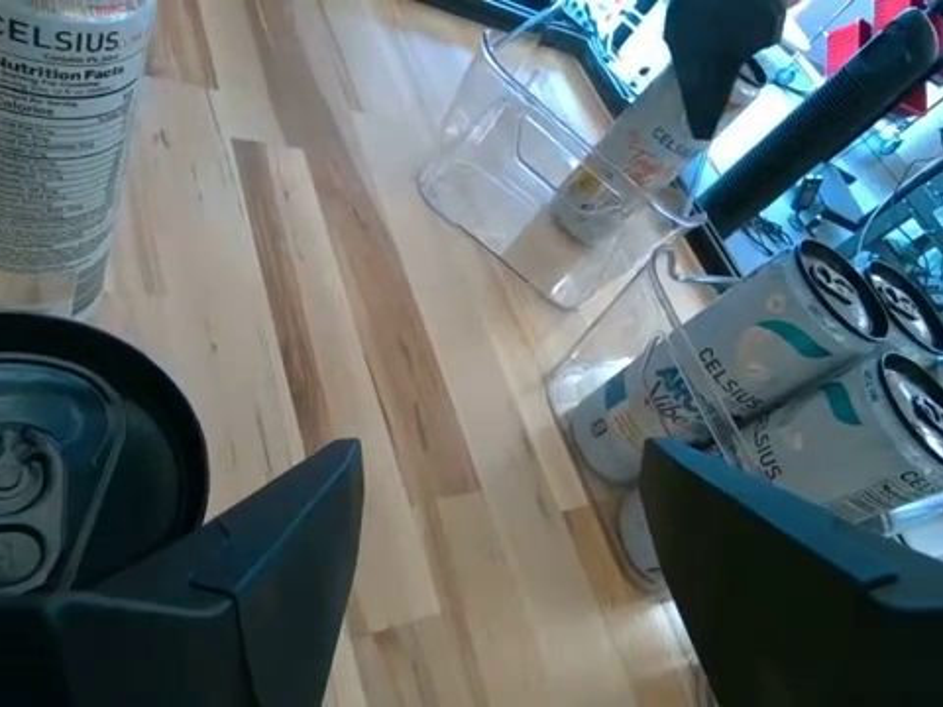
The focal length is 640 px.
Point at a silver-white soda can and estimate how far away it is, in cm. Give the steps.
Pixel: (869, 444)
Opposite edges: (835, 376), (888, 509)
Apparent size = √((888 - 835)² + (509 - 376)²) = 143 px
Real size ≈ 5.4 cm
Distance = focal length × real size / apparent size = 640 × 5.4 / 143 = 24.2 cm
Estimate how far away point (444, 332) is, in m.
0.37
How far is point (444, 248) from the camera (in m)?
0.41
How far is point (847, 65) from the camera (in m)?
1.45
